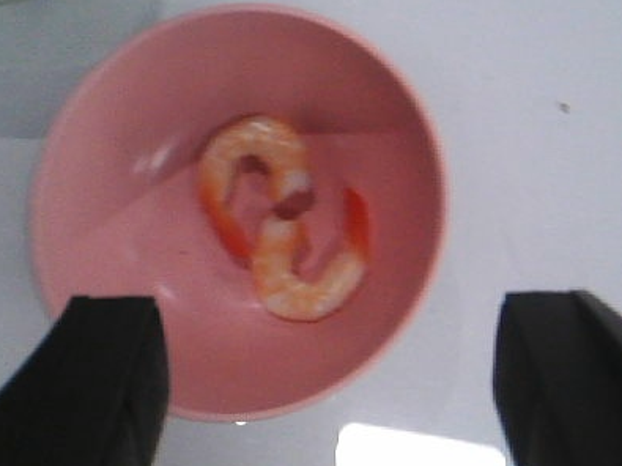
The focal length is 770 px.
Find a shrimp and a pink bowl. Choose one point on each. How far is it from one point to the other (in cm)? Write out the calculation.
Shrimp: pixel (295, 298), depth ≈ 28.9 cm
Pink bowl: pixel (120, 227), depth ≈ 28.8 cm
Difference in the image plane ≈ 7.0 cm
Depth difference = 28.9 − 28.8 = 0.1 cm
Straight-line distance = √(difference in the image plane² + depth difference²) = √(7.0² + 0.1²) = 7.0 cm
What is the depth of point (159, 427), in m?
0.11
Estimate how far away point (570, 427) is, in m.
0.09
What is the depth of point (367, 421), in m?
0.30
